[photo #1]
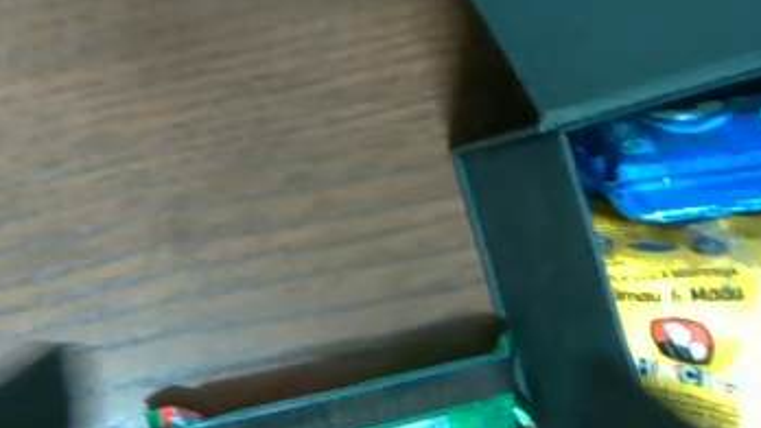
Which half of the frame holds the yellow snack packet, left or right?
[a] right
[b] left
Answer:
a
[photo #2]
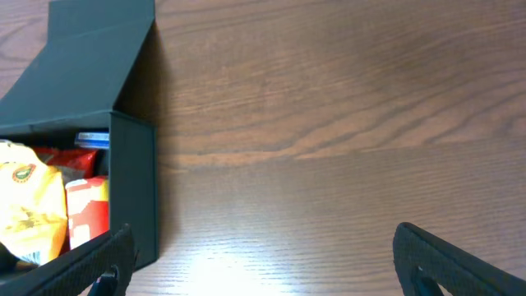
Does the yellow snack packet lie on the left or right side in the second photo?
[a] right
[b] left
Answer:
b
